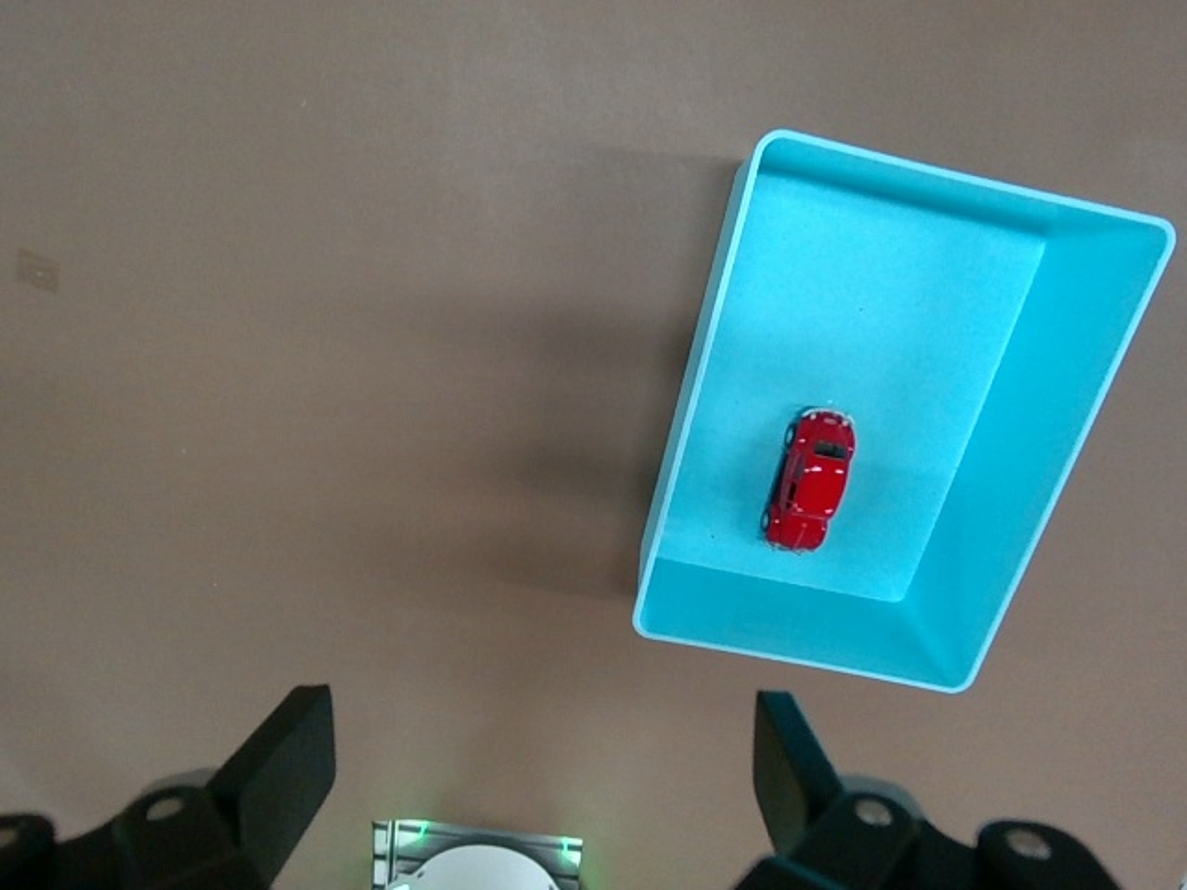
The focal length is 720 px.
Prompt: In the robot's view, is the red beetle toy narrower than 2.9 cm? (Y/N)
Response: N

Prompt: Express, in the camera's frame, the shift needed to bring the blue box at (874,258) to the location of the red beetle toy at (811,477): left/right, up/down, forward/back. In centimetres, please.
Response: 4.2 cm to the left, then 15.3 cm down, then 1.0 cm forward

